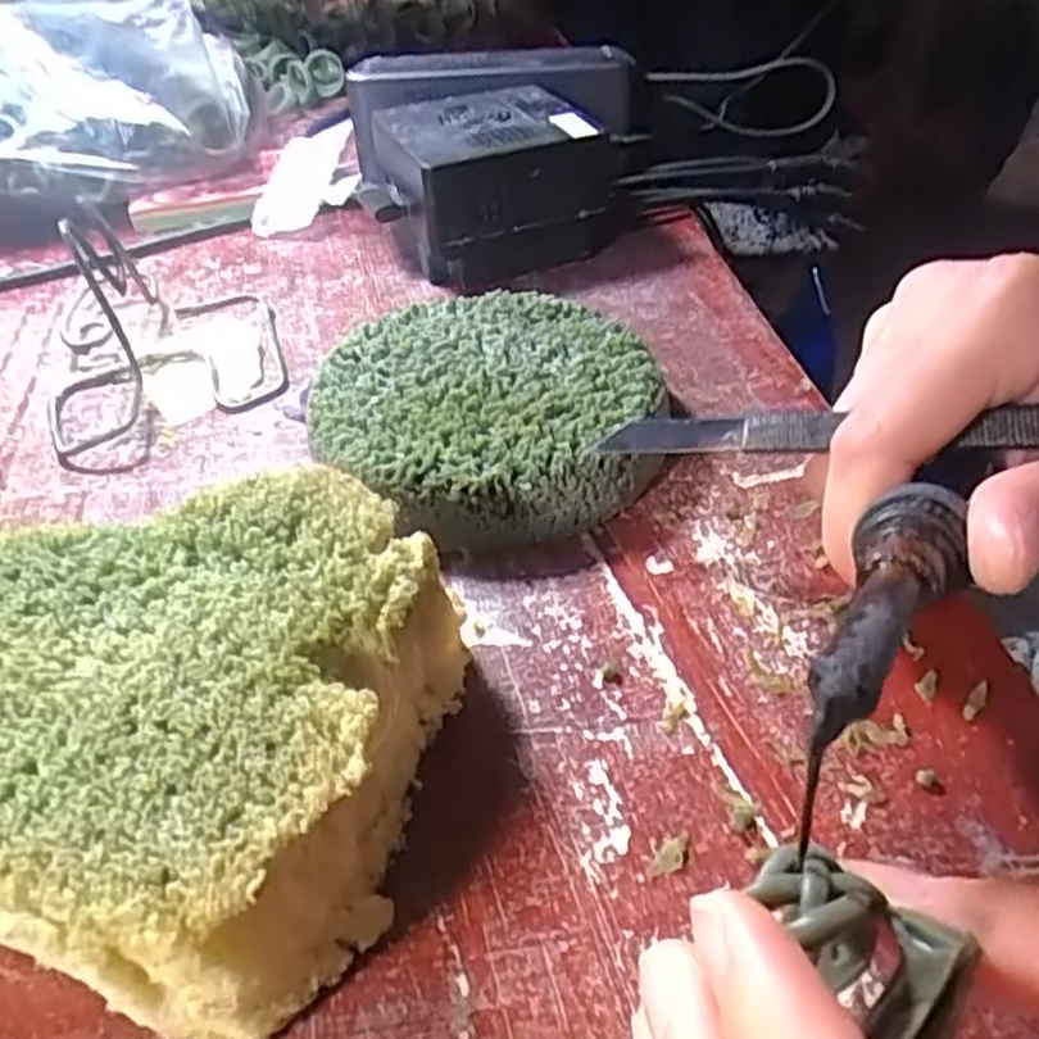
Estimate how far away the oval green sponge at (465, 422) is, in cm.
24.1
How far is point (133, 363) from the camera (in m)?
0.290
